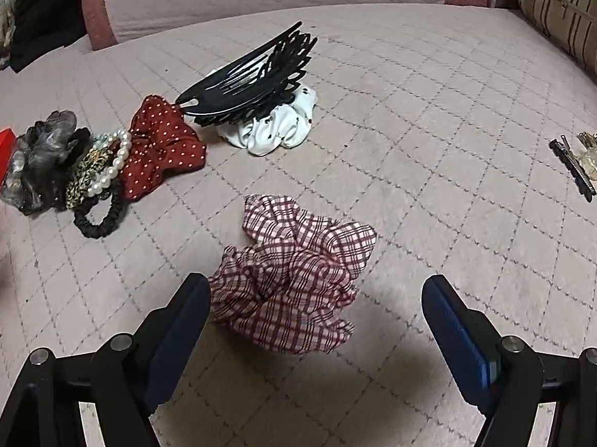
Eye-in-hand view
Operator: The red dotted scrunchie at pixel (164,150) is the destination. Which way should the white scrunchie at pixel (278,130) be pushed: left or right?
Robot: left
Operator: To end up at the checked scrunchie at pixel (293,274), should the red dotted scrunchie at pixel (164,150) be nudged left or right?
Robot: right
Operator: Is the checked scrunchie at pixel (293,274) narrow enough for gripper fingers that max out at 1 inch?
Robot: no
Operator: To head to the checked scrunchie at pixel (293,274), should the red dotted scrunchie at pixel (164,150) move down or up in the image?
Robot: down
Operator: To place the checked scrunchie at pixel (293,274) at the white scrunchie at pixel (278,130), would a person move it down or up in the picture?
Robot: up
Operator: Seen from the camera, does the checked scrunchie at pixel (293,274) have to move closer or farther to get over to the white scrunchie at pixel (278,130)?
Robot: farther
Operator: Is the red dotted scrunchie at pixel (164,150) farther from the camera or closer to it than the checked scrunchie at pixel (293,274)?
Robot: farther
